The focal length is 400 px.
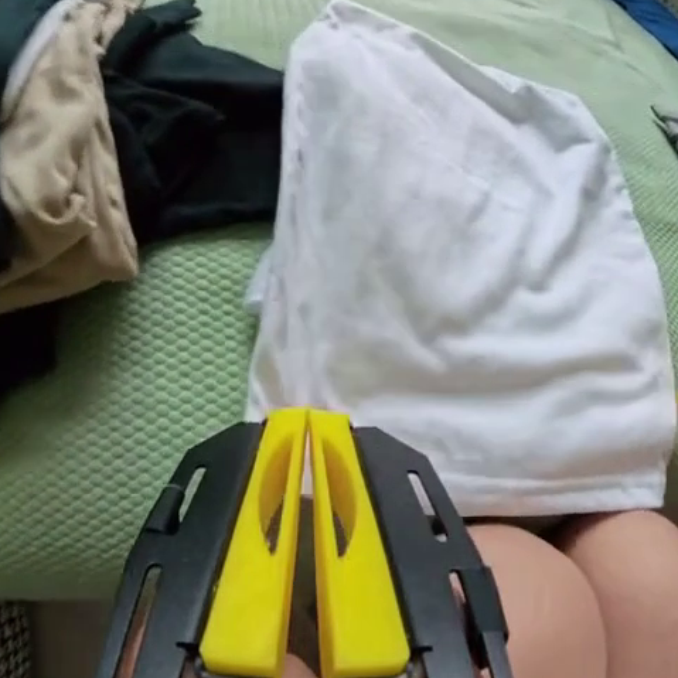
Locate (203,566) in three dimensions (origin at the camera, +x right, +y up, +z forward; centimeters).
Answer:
(-2.7, -4.3, 6.5)

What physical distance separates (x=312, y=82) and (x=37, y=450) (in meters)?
0.282

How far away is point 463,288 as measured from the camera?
0.745ft

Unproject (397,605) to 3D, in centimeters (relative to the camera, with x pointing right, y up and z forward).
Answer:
(1.2, -4.9, 6.3)

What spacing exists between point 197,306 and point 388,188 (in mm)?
130

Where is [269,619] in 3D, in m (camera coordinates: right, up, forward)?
(-0.012, -0.049, 0.058)

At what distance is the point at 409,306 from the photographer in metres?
0.221

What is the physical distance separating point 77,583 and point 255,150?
296 millimetres

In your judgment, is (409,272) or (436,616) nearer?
(436,616)

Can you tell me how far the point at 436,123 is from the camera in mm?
270

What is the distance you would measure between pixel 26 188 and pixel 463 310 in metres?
0.227

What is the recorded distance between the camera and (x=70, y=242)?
151 mm

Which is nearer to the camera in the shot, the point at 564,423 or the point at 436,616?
the point at 436,616

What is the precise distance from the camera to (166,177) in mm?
219

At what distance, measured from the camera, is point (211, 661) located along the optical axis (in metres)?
0.049

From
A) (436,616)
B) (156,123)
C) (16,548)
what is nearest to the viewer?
(436,616)

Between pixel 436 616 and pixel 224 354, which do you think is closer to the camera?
pixel 436 616

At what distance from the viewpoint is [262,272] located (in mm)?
227

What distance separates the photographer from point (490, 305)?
231 millimetres

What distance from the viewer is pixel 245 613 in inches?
2.29

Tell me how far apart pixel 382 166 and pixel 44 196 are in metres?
0.183

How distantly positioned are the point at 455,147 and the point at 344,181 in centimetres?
9.7

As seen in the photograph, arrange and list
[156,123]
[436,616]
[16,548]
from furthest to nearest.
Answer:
[156,123]
[16,548]
[436,616]
